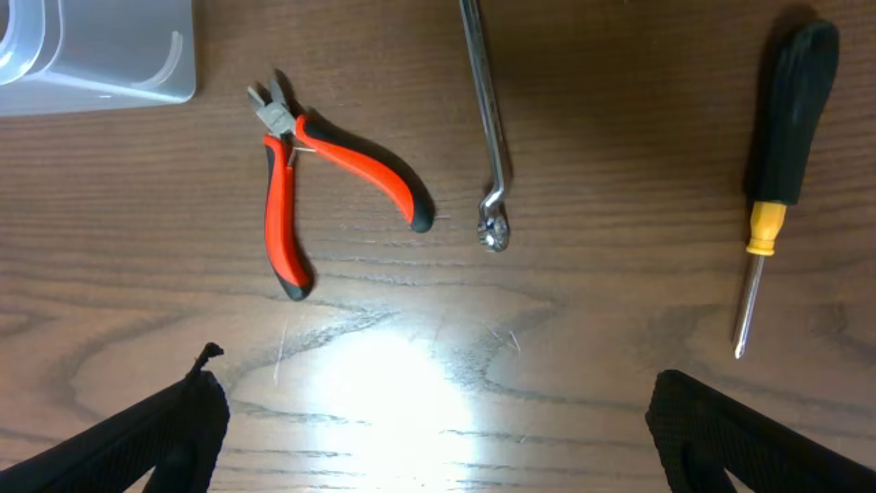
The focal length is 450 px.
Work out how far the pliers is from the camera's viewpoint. Roughly 8.2 inches.
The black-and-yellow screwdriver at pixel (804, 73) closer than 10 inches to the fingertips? Yes.
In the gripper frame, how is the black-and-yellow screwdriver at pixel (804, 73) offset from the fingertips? Right 6.0 inches / up 2.4 inches / forward 4.9 inches.
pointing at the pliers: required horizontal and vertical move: Left 1.5 inches / up 0.9 inches.
